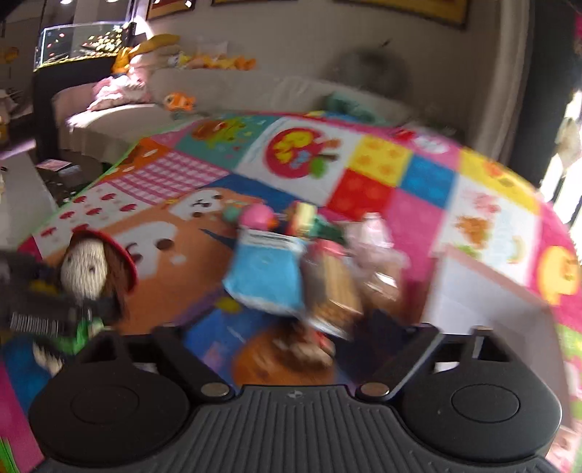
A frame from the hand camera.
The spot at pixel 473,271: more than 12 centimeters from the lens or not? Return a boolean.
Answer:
True
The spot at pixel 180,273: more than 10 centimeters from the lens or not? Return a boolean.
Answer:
True
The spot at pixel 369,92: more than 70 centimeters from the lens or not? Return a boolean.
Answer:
True
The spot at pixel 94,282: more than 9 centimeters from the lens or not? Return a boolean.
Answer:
True
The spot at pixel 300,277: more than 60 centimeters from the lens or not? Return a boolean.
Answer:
False
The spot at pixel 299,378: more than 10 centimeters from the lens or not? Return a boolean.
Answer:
True
